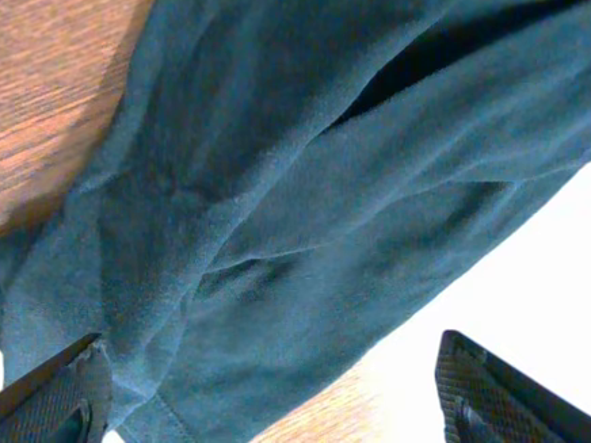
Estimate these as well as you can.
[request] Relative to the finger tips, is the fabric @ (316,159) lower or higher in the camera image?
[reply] Higher.
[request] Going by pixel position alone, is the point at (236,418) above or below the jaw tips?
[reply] Below.
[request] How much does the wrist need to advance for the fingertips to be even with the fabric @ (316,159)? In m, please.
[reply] 0.110 m.
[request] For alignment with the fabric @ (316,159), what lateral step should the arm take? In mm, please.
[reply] 18 mm right.
